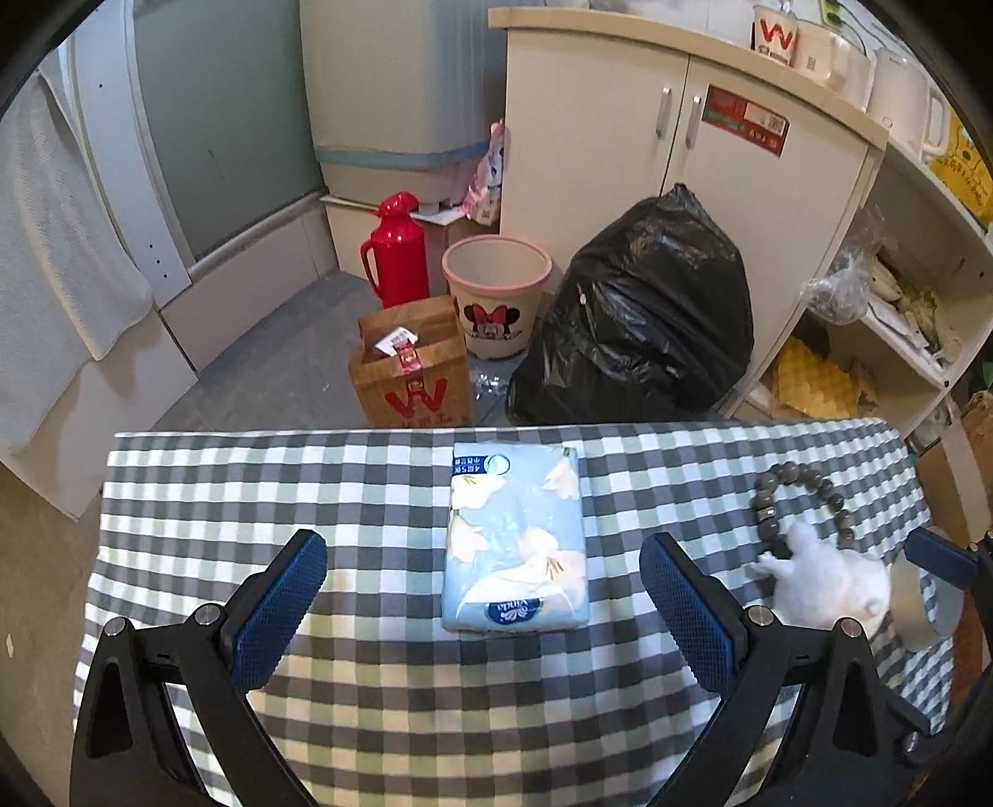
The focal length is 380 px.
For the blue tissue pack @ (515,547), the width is 5.1 cm.
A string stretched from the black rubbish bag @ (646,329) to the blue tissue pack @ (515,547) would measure 58.4 cm.
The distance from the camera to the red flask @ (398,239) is 73.4 cm.
